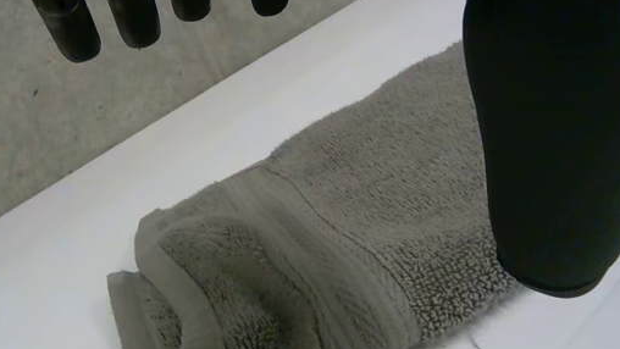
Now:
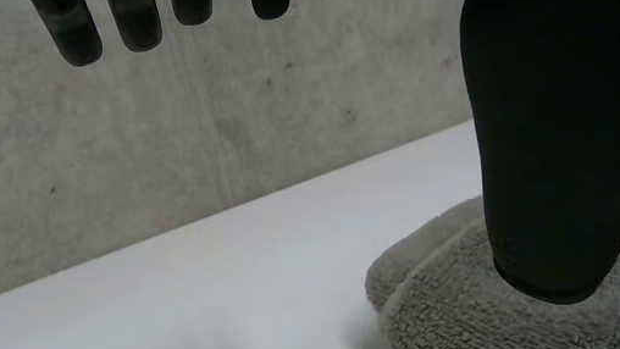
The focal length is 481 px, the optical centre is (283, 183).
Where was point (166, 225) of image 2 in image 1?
[160, 110]
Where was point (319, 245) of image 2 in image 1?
[328, 84]
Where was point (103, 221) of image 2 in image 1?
[96, 117]
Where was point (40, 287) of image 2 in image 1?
[52, 192]
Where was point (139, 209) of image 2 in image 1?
[130, 97]
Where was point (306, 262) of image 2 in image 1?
[323, 99]
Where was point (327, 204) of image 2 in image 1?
[320, 53]
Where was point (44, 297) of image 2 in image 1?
[61, 198]
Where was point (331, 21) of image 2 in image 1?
out of view
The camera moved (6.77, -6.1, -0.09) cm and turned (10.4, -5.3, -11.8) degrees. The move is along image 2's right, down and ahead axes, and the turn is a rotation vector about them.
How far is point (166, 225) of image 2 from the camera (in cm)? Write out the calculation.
Same point in image 1: (160, 110)
Lens distortion: small
Without the rotation = (160, 110) rotated by (-10.4, 5.3, 11.8) degrees = (216, 180)
Shift in x = 216 − 166 = 50 px
Pixels from centre = 216 − 283 = -67 px
Depth = (focal length × move right − pixels from centre × move ahead) ÷ shift = (481 × 6.77 − (-67) × (-0.09)) ÷ 50 = (3256.37 − 6.03) ÷ 50 = 3250.34 ÷ 50 = 65.0 cm
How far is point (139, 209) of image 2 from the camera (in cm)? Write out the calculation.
Same point in image 1: (130, 97)
Lens distortion: small
Without the rotation = (130, 97) rotated by (-10.4, 5.3, 11.8) degrees = (191, 162)
Shift in x = 191 − 139 = 52 px
Pixels from centre = 191 − 283 = -92 px
Depth = (focal length × move right − pixels from centre × move ahead) ÷ shift = (481 × 6.77 − (-92) × (-0.09)) ÷ 52 = (3256.37 − 8.28) ÷ 52 = 3248.09 ÷ 52 = 62.5 cm
